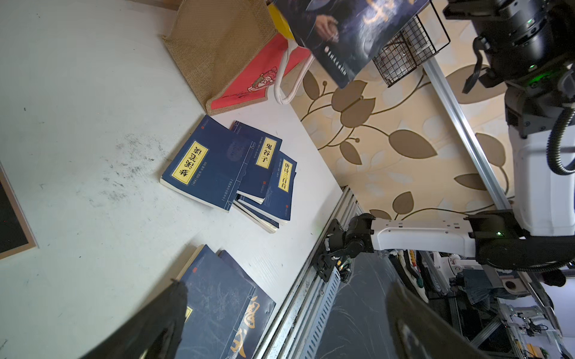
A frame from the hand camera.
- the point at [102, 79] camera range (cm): 35
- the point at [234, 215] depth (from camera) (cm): 43
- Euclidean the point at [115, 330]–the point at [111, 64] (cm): 41
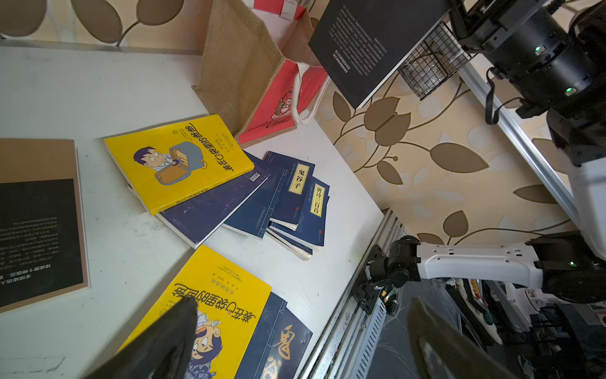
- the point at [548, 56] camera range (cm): 24
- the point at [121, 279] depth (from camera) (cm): 30
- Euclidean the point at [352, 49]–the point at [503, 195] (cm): 61
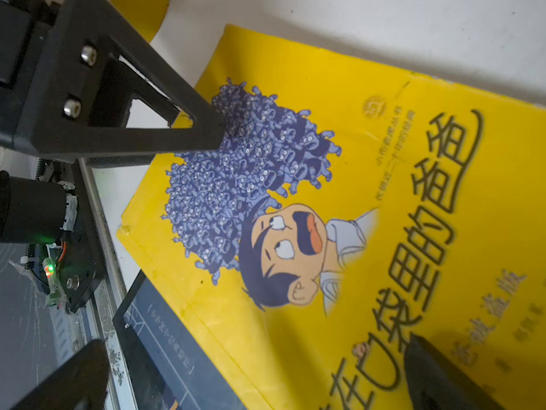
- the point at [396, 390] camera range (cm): 11
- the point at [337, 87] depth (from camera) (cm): 13
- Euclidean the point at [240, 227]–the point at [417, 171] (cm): 8
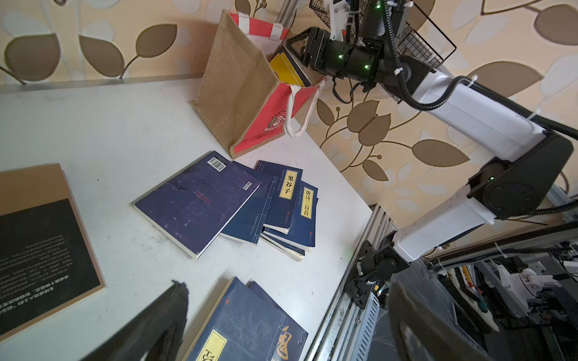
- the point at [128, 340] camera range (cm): 6
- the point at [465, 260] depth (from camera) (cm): 68
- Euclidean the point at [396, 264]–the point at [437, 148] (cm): 38
